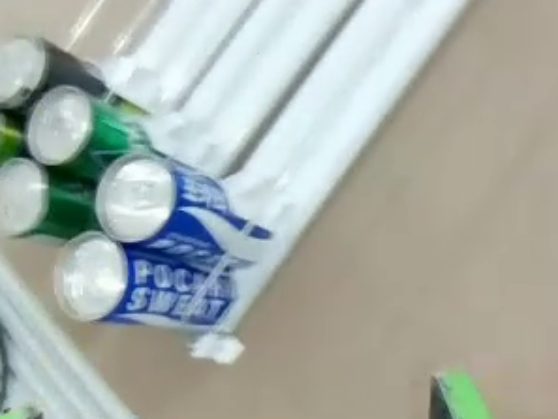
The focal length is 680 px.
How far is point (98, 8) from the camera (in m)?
0.608
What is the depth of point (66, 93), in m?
0.414
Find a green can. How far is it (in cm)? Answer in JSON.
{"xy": [77, 134], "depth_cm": 40.2}
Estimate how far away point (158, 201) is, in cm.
37.1
